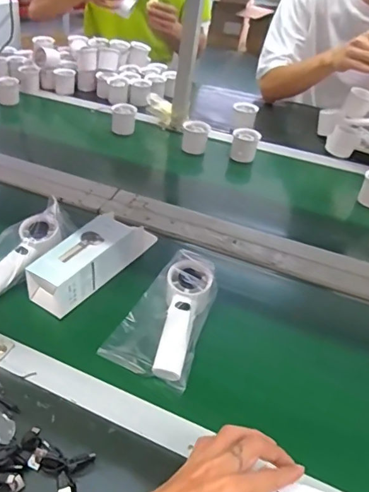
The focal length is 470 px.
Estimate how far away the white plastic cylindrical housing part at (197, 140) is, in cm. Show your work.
Edge pixels: (195, 120), (195, 155)
Real size ≈ 7.8 cm
Size in the image = 155 - 120 = 35 px
Depth = focal length * real size / size in the image = 470 * 7.8 / 35 = 104.7 cm
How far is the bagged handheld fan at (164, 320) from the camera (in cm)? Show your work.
Edge pixels: (188, 249), (138, 375)
Real size ≈ 17.2 cm
Size in the image = sqrt((188 - 138)^2 + (375 - 249)^2) = 136 px
Depth = focal length * real size / size in the image = 470 * 17.2 / 136 = 59.4 cm
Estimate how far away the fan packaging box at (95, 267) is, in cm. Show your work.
Edge pixels: (40, 307), (141, 227)
Real size ≈ 18.7 cm
Size in the image = sqrt((141 - 40)^2 + (307 - 227)^2) = 129 px
Depth = focal length * real size / size in the image = 470 * 18.7 / 129 = 68.1 cm
